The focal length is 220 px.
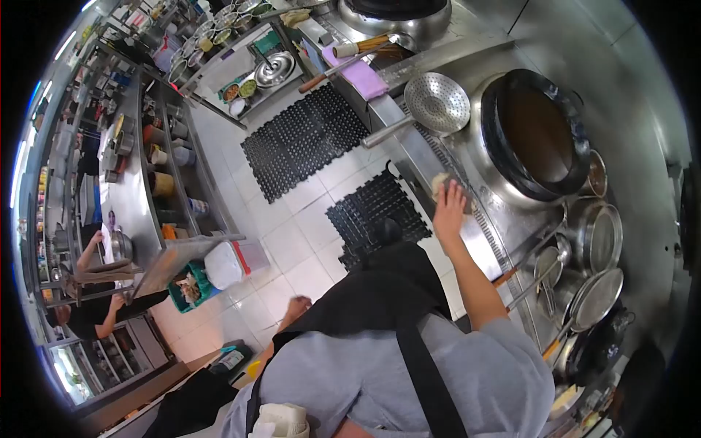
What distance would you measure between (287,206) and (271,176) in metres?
0.248

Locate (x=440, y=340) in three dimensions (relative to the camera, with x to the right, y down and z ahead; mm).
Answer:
(104, 151, 233)

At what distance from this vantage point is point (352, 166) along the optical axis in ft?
4.654

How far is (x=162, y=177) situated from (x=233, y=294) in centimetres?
101.1

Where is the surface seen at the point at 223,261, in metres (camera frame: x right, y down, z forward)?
(-0.777, 0.252, 1.134)

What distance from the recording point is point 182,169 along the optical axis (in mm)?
1313

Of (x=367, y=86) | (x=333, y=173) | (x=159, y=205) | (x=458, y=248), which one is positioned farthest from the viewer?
(x=333, y=173)

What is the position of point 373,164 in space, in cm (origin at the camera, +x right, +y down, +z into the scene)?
(11.0, -34.2, 140.9)

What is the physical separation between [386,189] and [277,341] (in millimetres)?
1200

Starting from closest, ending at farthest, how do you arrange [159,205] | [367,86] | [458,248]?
[458,248], [367,86], [159,205]

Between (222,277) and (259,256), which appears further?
(259,256)

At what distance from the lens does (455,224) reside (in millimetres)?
617

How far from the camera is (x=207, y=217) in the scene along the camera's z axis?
4.344 ft

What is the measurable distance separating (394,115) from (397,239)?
79.9cm

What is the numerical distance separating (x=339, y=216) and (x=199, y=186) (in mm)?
1109

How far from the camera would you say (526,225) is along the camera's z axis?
2.184 feet

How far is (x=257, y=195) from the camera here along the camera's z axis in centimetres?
148.6

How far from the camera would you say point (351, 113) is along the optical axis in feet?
4.593

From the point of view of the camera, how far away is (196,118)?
1.509m

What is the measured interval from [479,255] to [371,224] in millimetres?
843

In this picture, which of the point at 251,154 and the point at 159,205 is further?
the point at 251,154

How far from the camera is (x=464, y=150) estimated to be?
0.692 meters

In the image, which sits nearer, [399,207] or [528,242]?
[528,242]
